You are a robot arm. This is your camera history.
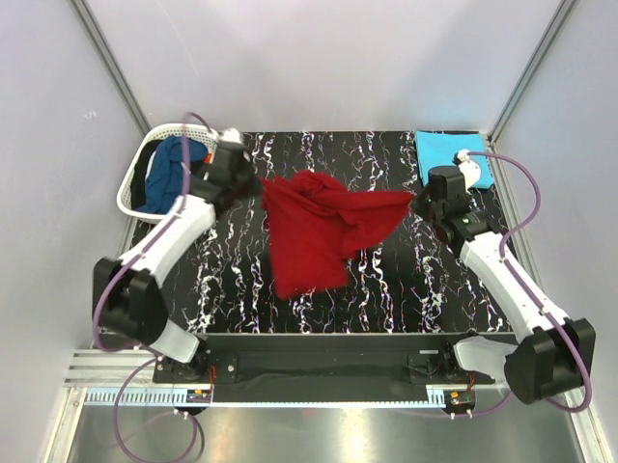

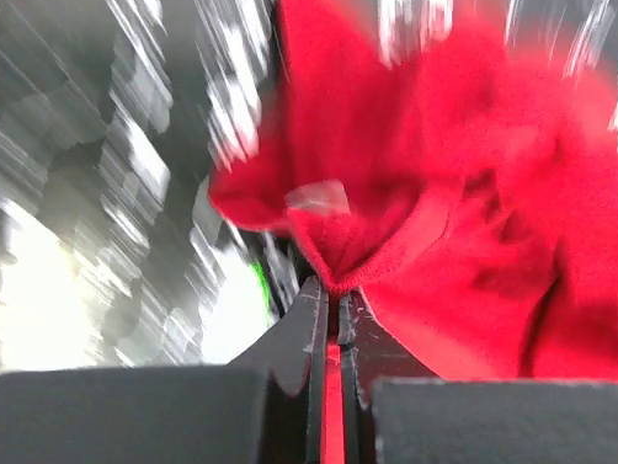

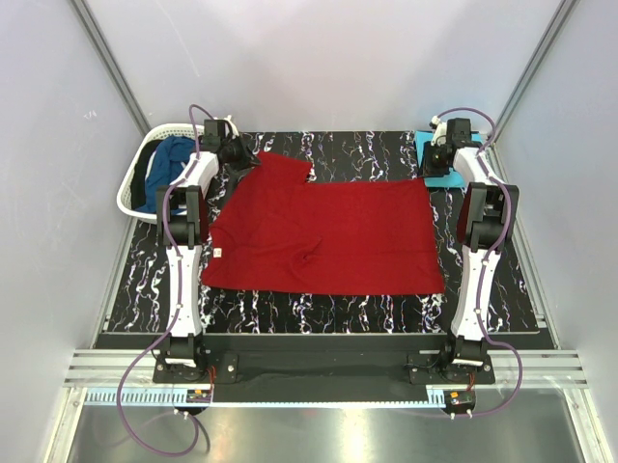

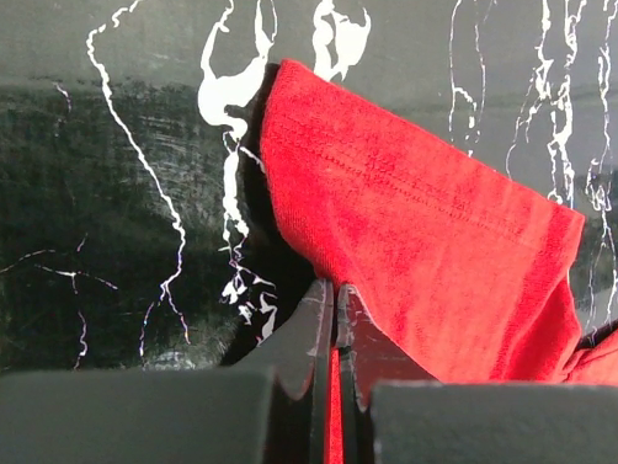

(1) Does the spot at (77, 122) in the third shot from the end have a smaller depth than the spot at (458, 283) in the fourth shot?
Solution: No
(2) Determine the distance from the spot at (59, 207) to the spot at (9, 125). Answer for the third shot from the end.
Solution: 47 millimetres
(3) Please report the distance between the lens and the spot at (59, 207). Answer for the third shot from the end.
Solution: 266 millimetres
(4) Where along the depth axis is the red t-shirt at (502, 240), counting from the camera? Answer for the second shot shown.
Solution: 297 millimetres
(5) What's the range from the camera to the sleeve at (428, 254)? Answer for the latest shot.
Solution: 191 millimetres
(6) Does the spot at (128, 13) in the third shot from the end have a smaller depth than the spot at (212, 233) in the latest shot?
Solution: No
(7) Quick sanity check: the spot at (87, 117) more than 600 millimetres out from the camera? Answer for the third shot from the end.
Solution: No
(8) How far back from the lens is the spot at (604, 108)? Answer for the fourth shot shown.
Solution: 256 millimetres
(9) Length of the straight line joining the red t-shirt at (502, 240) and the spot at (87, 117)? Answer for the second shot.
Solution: 252 millimetres
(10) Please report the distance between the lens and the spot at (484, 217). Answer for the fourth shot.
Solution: 203 millimetres
